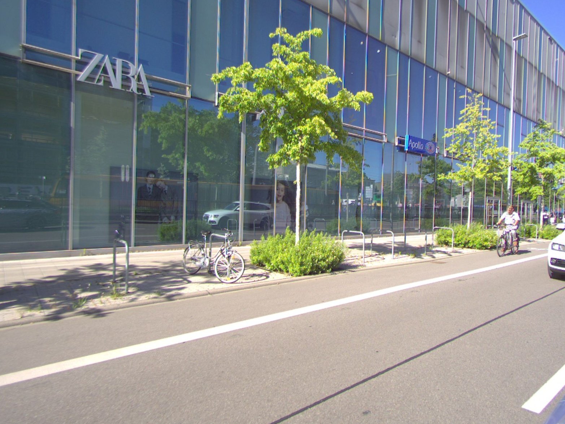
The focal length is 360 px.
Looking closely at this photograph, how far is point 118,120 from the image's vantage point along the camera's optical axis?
11113 millimetres

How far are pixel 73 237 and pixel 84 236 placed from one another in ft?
3.30

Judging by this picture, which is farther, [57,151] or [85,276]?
[57,151]

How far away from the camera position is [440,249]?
13617 millimetres

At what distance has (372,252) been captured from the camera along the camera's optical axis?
1178 centimetres

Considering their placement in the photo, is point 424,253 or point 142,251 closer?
point 142,251

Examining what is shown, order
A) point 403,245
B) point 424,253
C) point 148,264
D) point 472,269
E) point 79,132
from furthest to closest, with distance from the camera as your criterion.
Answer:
point 403,245, point 424,253, point 79,132, point 472,269, point 148,264

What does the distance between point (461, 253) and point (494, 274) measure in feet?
14.5

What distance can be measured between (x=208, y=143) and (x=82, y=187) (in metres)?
5.37

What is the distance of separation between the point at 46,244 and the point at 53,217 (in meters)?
0.65

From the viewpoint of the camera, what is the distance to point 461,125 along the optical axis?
15.1 m

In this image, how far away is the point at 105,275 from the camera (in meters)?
7.46

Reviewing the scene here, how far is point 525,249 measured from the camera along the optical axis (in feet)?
47.4

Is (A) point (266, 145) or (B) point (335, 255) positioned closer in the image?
(B) point (335, 255)

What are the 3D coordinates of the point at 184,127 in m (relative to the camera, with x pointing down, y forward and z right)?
(-3.11, 13.76, -3.70)

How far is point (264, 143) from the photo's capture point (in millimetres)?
10541

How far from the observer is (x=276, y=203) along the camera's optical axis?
14.7m

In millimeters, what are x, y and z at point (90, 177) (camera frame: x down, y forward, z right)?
(-958, 10641, -5557)

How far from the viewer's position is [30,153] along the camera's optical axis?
879 centimetres

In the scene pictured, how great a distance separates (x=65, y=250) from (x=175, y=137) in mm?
6718

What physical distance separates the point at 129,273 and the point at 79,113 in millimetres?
4826

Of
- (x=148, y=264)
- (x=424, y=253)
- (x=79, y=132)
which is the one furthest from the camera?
(x=424, y=253)

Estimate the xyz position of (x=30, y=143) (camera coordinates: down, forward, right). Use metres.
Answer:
(-1.58, 8.80, -6.01)
